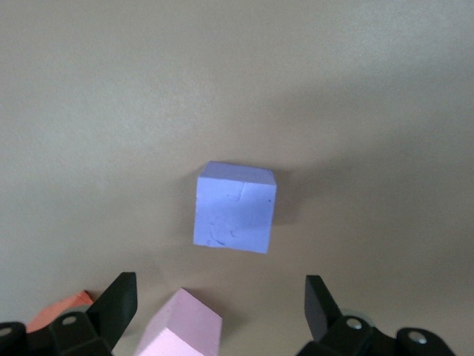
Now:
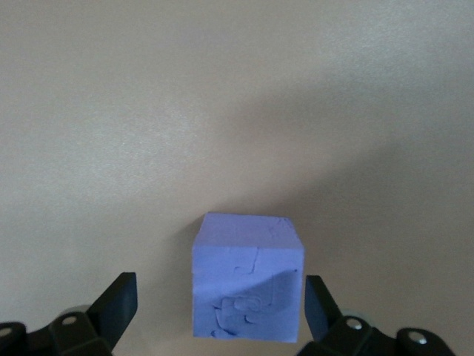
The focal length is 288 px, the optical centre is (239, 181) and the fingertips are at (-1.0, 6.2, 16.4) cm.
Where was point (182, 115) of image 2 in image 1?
[195, 83]
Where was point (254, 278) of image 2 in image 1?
[239, 204]
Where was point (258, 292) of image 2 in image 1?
[242, 214]
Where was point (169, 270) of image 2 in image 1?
[177, 204]
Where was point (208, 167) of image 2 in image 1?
[212, 126]
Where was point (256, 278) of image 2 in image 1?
[241, 204]
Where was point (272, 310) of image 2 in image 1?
[251, 228]
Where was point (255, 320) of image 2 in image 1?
[239, 235]
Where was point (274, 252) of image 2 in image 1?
[255, 186]
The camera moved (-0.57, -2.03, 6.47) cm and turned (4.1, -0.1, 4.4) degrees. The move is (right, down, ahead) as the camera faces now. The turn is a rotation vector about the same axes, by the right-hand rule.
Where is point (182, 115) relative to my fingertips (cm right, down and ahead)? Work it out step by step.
In image 1: (195, 83)
Lens distortion: small
With the camera's turn undone = (195, 83) rotated by (-4.1, 0.1, -4.4) degrees = (190, 109)
Shift in x = 190 - 182 = 8 px, too small to triangulate
Depth by eye ≈ 20.4 cm
Right of the camera = (x - centre x) · depth / focal length = (182 - 239) · 20.4 / 288 = -4.0 cm
Down from the camera = (y - centre y) · depth / focal length = (115 - 181) · 20.4 / 288 = -4.7 cm
From the fingertips = (right, down, depth) - fingertips = (-4.0, -4.7, 20.4) - (-1.0, 6.2, 16.4) = (-3.0, -10.9, 4.0) cm
If I closed now, would that point be between the fingertips? no
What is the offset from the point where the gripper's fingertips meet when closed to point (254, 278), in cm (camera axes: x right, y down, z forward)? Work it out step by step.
In image 1: (239, 204)
Lens distortion: small
With the camera's turn undone = (239, 204) rotated by (-4.1, 0.1, -4.4) degrees = (242, 225)
Shift in y = 225 - 278 = -53 px
Pixels from centre = 225 - 181 = 44 px
Depth = (focal length · move down - pixels from centre · move ahead) / shift = (288 · (-2.03) - 44 · 6.47) / (-53) = (-584.64 - 284.68) / (-53) = -869.32 / (-53) = 16.4 cm
Right of the camera = (x - centre x) · depth / focal length = (254 - 239) · 16.4 / 288 = 0.9 cm
Down from the camera = (y - centre y) · depth / focal length = (278 - 181) · 16.4 / 288 = 5.5 cm
From the fingertips = (right, down, depth) - fingertips = (0.9, 5.5, 16.4) - (-1.0, 6.2, 16.4) = (1.9, -0.7, 0.0) cm
If I closed now, would that point be between the fingertips? yes
